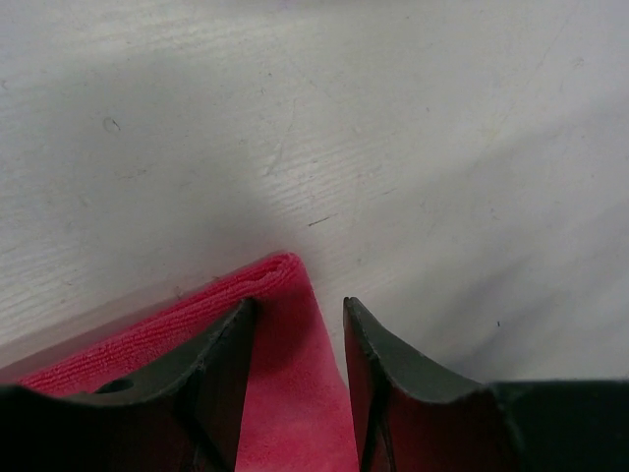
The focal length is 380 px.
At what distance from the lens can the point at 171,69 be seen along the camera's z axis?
124 millimetres

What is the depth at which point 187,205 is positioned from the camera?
0.140 m

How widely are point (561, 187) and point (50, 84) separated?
0.239 meters

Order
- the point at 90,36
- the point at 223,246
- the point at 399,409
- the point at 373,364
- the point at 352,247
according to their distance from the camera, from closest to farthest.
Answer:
the point at 399,409 < the point at 373,364 < the point at 90,36 < the point at 223,246 < the point at 352,247

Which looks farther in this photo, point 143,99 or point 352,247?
point 352,247

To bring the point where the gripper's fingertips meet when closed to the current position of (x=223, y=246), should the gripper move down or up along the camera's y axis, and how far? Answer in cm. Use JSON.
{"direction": "up", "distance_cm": 2.2}

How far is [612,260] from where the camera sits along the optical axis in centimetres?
25.8

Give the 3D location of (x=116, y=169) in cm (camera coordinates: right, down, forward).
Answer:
(-6.9, -2.3, 12.7)

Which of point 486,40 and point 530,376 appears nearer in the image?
point 486,40

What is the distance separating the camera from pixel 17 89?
111 mm

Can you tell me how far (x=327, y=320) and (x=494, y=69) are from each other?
0.137 metres

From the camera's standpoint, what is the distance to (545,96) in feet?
0.612

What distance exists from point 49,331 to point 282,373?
0.091 metres

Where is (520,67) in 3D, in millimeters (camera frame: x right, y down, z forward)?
(92, -79, 175)

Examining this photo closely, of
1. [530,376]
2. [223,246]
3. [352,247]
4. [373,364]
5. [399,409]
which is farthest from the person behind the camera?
[530,376]

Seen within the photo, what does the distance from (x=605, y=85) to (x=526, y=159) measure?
0.196 ft

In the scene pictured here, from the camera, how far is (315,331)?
169 millimetres

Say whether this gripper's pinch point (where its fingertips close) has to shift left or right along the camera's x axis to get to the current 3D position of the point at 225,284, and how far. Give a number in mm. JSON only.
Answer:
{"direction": "left", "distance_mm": 30}

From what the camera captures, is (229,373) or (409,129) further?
(409,129)

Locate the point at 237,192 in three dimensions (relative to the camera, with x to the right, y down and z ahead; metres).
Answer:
(-0.032, -0.018, 0.145)

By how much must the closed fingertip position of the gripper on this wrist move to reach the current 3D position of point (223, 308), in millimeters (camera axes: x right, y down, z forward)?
(-30, 3, 1)

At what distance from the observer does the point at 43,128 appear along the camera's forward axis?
11.6cm

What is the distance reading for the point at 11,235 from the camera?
0.122 metres

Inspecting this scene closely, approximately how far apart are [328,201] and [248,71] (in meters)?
0.059

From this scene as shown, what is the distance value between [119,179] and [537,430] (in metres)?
0.135

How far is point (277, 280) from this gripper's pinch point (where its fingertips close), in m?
0.013

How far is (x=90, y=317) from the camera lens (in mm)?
141
